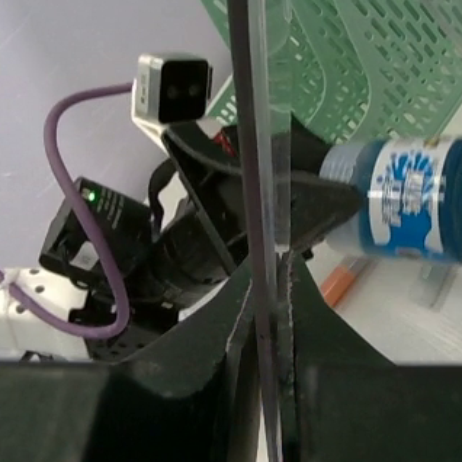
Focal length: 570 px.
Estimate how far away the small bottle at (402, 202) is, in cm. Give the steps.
Physical size ~ 5.7 cm
Opposite edges: (402, 140), (402, 256)
Size in the image = 256 - 140 = 116 px
Distance from the camera = focal length * physical size / size in the image = 570 * 5.7 / 116 = 28.0 cm
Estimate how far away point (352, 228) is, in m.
0.284
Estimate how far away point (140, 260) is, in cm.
36.5
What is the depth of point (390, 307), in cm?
51.6
